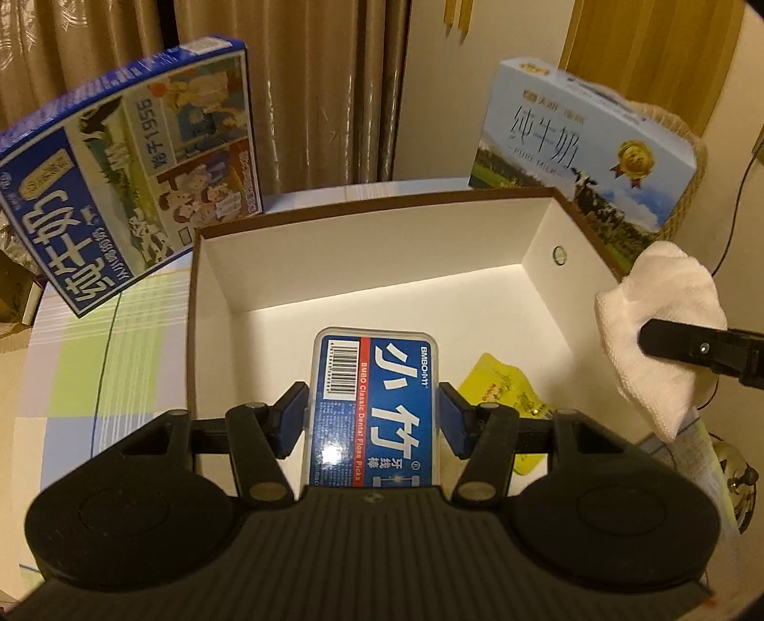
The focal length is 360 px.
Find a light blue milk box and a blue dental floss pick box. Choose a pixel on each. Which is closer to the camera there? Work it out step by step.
Light blue milk box: at (587, 149), depth ≈ 34.4 cm
Blue dental floss pick box: at (374, 405), depth ≈ 13.6 cm
Comparison: 13.6 < 34.4
Closer to the camera: blue dental floss pick box
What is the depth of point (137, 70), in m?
0.223
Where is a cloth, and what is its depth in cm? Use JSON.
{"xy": [665, 286], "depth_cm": 14.0}
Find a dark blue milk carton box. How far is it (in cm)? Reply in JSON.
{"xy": [129, 166], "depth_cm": 26.5}
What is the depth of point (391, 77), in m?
1.079
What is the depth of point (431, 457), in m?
0.123
